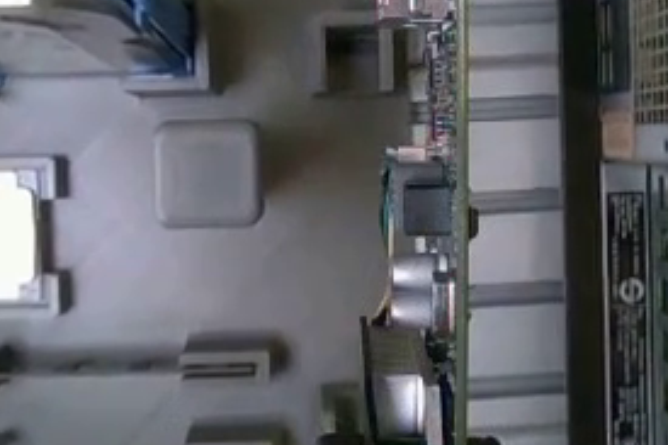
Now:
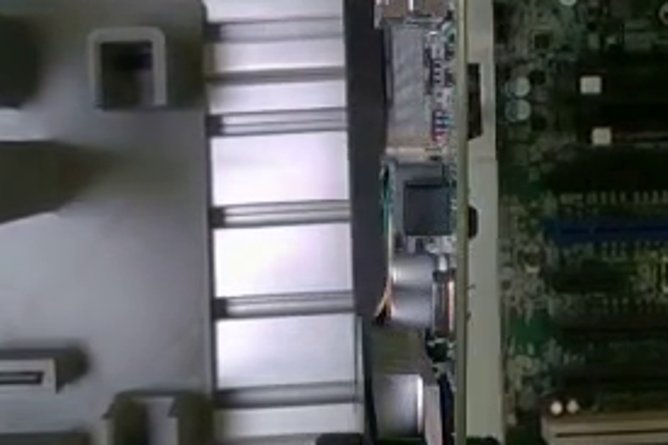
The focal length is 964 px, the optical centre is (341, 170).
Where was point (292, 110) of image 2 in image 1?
[499, 98]
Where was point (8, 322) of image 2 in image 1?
[210, 313]
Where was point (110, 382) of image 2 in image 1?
[311, 375]
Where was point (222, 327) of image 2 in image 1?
hidden
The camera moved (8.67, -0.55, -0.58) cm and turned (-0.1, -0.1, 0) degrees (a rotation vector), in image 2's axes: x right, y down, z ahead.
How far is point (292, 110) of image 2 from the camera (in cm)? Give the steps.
Same point in image 1: (499, 98)
Lens distortion: small
Corrected for the turn = (499, 98) rotated by (0.1, 0.1, 0) degrees = (501, 96)
Shift in x = 501 - 292 = 209 px
Pixels from centre = 501 - 341 = 160 px
Depth = (focal length × move right - pixels from centre × move ahead) / shift = (964 × 8.67 - 160 × (-0.58)) / 209 = (8357.88 - (-92.8)) / 209 = 8450.68 / 209 = 40.4 cm
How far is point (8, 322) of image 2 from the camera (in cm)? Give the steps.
Same point in image 1: (210, 313)
Lens distortion: small
Corrected for the turn = (210, 313) rotated by (0.1, 0.1, 0) degrees = (212, 311)
Shift in x = 212 - 8 = 204 px
Pixels from centre = 212 - 341 = -129 px
Depth = (focal length × move right - pixels from centre × move ahead) / shift = (964 × 8.67 - (-129) × (-0.58)) / 204 = (8357.88 - 74.82) / 204 = 8283.06 / 204 = 40.6 cm
